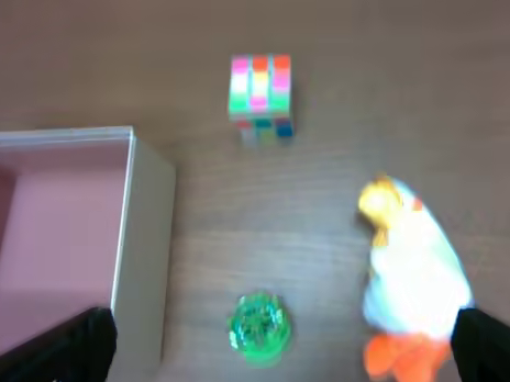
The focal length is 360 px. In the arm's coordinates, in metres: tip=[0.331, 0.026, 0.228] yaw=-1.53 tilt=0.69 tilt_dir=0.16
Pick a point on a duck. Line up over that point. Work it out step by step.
Duck: at (414, 273)
Spot straight below the gripper: (306, 301)
Error right in the image ≈ 0.084 m
Error up in the image ≈ 0.022 m
Image right, in the arm's axes = (cos(yaw), sin(yaw)) = (cos(-1.53), sin(-1.53)) = (0.041, -0.999)
Image up, in the arm's axes = (-sin(yaw), cos(yaw)) = (0.999, 0.041)
Move = error right × image right + error up × image up = 0.084 × (0.041, -0.999) + 0.022 × (0.999, 0.041) = (0.025, -0.083) m
Goal = tip + move = (0.331, 0.026) + (0.025, -0.083) = (0.356, -0.057) m
Distance to move = √(0.025² + (-0.083)²) = 0.087 m
Already lined up (within 0.02 m)? 0.087 ≥ 0.02, so no
